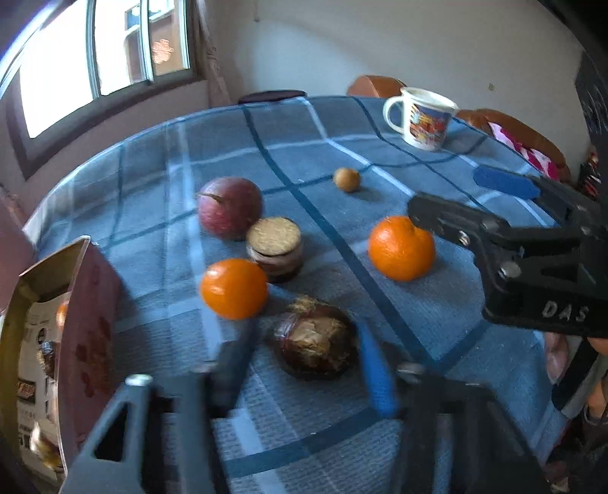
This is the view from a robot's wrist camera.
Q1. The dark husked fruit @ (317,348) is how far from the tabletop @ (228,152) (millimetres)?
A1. 280 mm

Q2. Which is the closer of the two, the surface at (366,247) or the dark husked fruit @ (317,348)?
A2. the dark husked fruit @ (317,348)

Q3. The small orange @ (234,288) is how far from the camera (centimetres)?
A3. 11.8 cm

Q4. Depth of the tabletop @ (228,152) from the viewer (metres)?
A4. 0.278 m

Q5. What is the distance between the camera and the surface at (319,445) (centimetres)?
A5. 8.7 cm

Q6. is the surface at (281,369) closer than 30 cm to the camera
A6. yes

